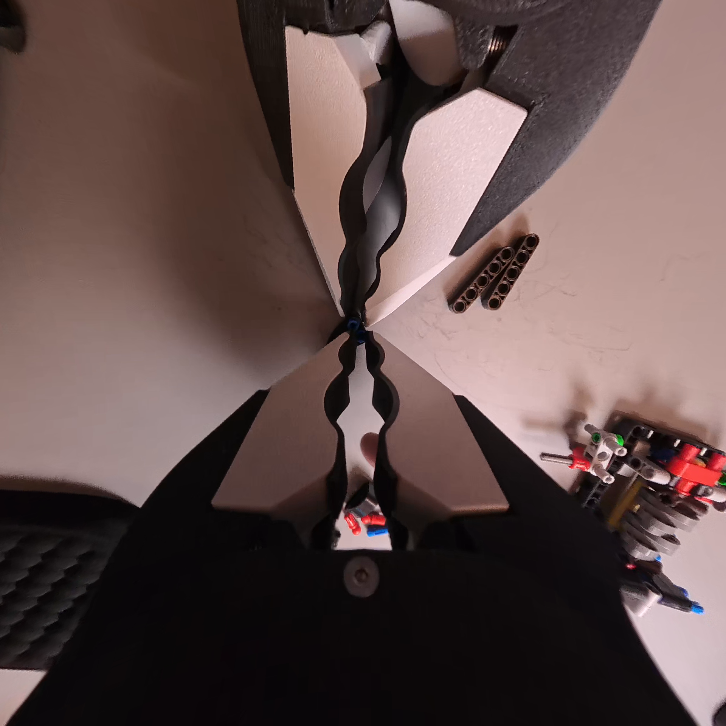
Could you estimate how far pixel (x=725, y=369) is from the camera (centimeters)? 16.4 cm
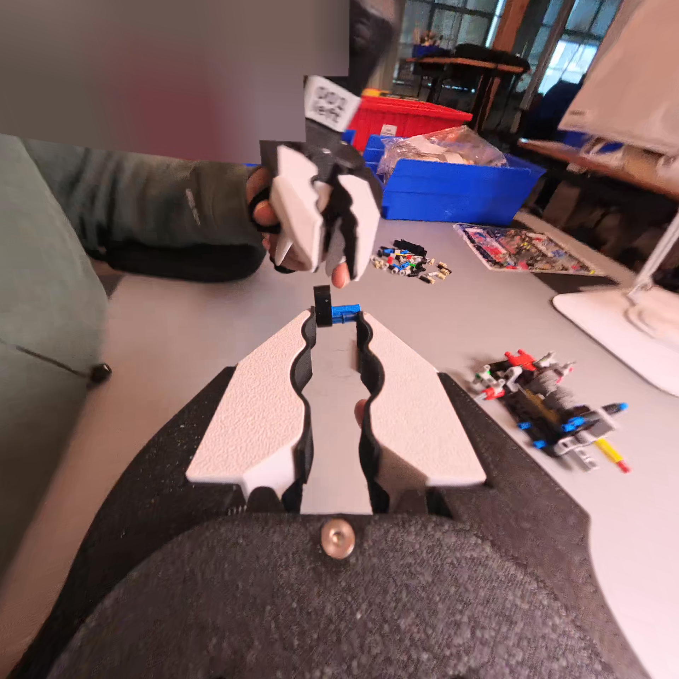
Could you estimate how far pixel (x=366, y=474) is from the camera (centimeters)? 18.6 cm
